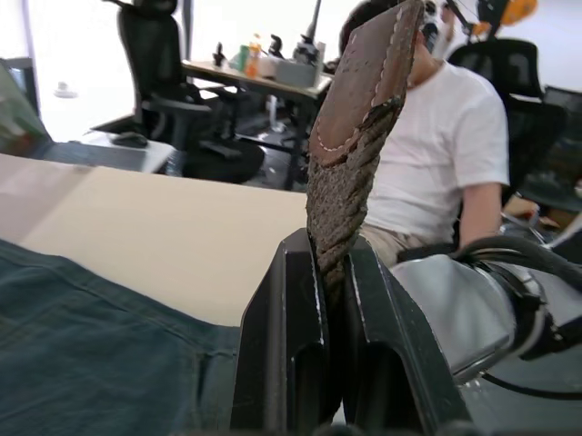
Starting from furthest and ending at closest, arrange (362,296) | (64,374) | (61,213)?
(61,213) → (64,374) → (362,296)

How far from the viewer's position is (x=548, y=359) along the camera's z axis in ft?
0.79

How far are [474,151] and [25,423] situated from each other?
97.2 cm

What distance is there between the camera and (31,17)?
1186 mm

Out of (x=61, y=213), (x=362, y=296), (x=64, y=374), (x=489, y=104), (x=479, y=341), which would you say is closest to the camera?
(x=362, y=296)

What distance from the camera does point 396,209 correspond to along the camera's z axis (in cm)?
99.6

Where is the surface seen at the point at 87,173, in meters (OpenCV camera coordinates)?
(-0.317, -0.070, 0.554)

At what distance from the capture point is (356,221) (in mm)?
70

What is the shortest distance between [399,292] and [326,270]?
0.048ft

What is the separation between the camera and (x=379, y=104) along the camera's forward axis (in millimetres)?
70

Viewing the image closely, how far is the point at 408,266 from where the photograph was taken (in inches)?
7.91

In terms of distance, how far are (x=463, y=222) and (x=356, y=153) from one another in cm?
93.7

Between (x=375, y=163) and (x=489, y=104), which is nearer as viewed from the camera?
(x=375, y=163)

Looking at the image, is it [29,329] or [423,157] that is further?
[423,157]

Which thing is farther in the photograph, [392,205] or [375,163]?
[392,205]

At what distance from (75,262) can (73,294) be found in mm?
57

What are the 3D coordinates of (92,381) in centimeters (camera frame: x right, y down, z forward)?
(-14.4, 11.8, 25.7)

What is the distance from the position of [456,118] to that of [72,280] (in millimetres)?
906

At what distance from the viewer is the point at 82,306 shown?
31.3 cm

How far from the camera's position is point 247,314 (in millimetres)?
66

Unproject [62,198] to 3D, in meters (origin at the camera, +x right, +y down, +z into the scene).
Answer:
(-0.306, -0.027, 0.474)

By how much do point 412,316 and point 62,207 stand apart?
50.2cm

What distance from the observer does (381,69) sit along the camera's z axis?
75mm
